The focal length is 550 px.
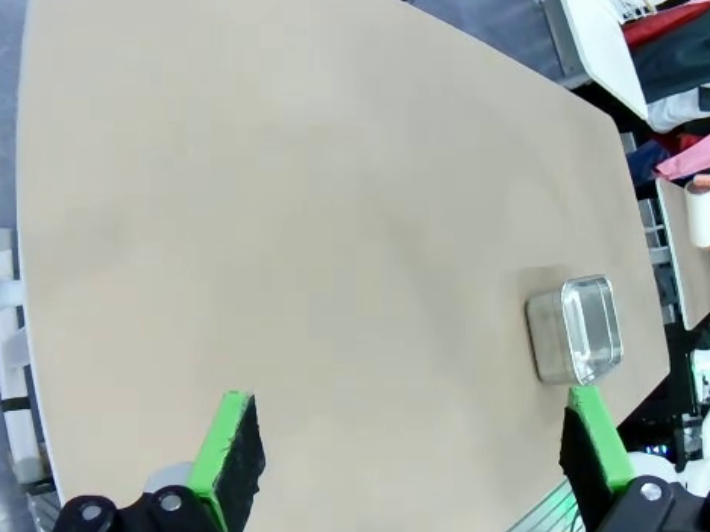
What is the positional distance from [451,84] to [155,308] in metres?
0.450

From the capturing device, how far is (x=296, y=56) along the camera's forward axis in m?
0.446

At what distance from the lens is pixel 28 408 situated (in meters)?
0.956

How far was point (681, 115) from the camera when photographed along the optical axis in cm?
175.0

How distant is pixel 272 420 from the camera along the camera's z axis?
1.177ft

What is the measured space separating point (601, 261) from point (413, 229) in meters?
0.497

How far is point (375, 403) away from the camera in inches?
16.91

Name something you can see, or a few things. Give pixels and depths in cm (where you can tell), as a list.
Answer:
- table (301,182): 42.3 cm
- pan (575,328)

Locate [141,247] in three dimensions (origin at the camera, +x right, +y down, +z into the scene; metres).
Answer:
(-0.130, -0.010, 0.320)

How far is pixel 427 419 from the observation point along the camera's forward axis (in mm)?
470

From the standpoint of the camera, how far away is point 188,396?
321 mm

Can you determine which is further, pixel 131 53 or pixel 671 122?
pixel 671 122

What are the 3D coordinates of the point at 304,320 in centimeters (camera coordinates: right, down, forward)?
(-3.7, 3.9, 39.7)

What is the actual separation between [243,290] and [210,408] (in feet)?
0.271

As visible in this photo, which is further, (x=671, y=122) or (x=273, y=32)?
(x=671, y=122)

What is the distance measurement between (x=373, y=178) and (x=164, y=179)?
0.671ft

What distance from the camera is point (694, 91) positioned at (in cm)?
168.1

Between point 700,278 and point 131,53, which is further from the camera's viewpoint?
point 700,278
